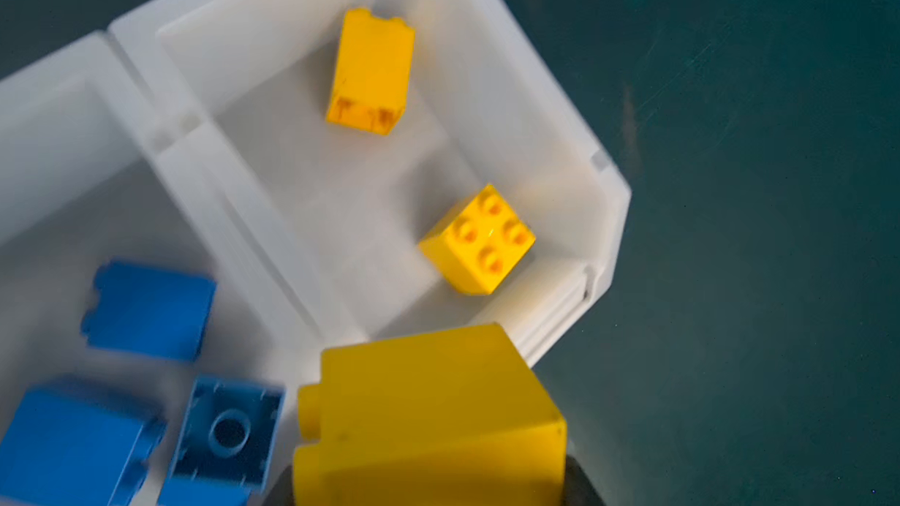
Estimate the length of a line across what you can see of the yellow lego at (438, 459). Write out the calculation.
True span ~ 4.3 cm
Edge pixels: (294, 459), (566, 459)
Span in pixels = 566 - 294 = 272 px
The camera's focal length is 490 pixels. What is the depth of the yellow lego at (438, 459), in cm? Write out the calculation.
Depth = focal length * true span / span in pixels = 490 * 4.3 / 272 = 7.7 cm
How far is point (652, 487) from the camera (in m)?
0.253
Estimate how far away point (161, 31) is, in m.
0.148
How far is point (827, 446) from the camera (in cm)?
28.7
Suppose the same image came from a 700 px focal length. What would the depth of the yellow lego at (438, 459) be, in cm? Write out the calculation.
Depth = focal length * true span / span in pixels = 700 * 4.3 / 272 = 11.1 cm
